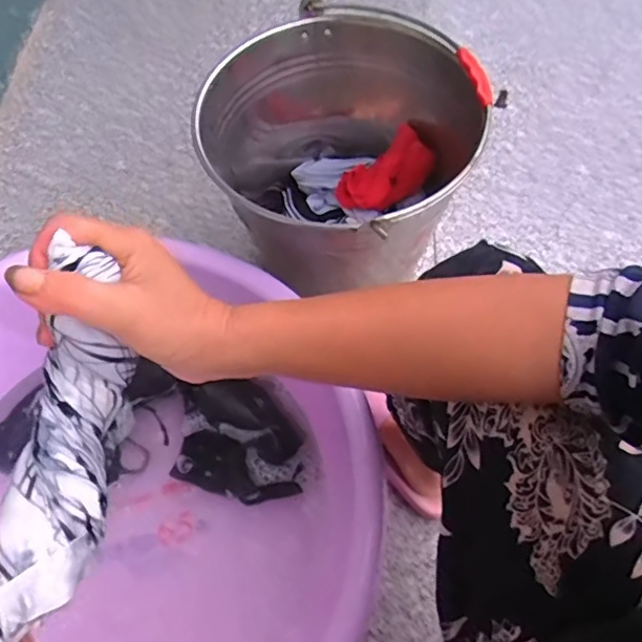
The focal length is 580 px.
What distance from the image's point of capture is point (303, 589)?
2.071ft

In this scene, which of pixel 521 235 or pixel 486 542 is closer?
pixel 486 542

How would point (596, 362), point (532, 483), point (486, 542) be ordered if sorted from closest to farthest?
1. point (596, 362)
2. point (532, 483)
3. point (486, 542)

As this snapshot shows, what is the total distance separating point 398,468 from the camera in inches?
28.24

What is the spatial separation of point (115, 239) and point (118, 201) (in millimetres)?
711

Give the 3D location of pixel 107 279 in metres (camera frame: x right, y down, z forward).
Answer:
(-0.111, -0.022, 0.303)

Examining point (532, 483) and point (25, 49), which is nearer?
point (532, 483)

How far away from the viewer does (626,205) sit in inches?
36.41

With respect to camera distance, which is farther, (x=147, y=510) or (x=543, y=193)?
(x=543, y=193)

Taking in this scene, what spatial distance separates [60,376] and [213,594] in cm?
42.6

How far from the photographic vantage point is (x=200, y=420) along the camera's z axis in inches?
28.41

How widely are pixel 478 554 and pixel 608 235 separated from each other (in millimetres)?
663

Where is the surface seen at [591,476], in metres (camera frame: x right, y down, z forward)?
(0.165, 0.095, 0.356)

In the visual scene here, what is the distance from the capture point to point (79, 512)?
0.312 metres

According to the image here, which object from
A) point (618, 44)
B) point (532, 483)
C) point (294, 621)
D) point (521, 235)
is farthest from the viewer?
point (618, 44)

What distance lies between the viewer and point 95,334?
306mm

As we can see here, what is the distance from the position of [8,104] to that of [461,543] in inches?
42.21

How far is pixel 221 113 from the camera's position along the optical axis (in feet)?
2.326

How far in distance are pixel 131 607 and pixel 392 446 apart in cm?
34.8

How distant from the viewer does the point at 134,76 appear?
1.094 metres

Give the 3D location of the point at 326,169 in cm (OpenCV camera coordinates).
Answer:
(0.9, -22.4, 86.2)

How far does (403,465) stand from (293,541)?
0.521 ft

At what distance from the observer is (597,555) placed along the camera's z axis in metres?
0.356
